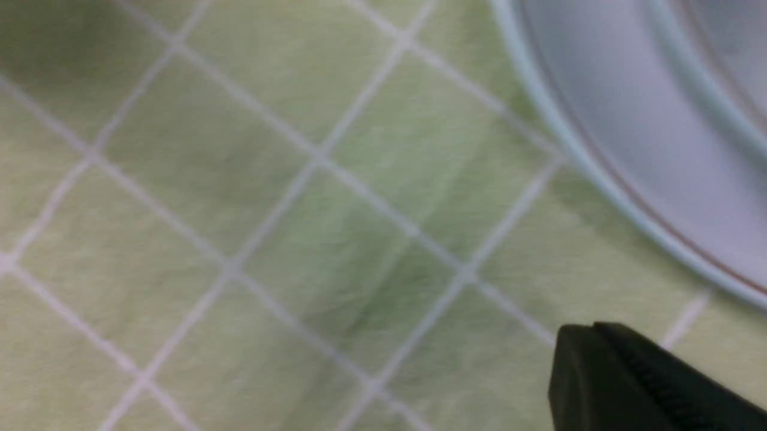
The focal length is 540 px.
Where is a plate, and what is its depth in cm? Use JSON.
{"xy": [659, 157], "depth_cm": 12.0}
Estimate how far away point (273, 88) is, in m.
0.127
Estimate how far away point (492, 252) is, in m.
0.122
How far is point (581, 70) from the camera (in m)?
0.122
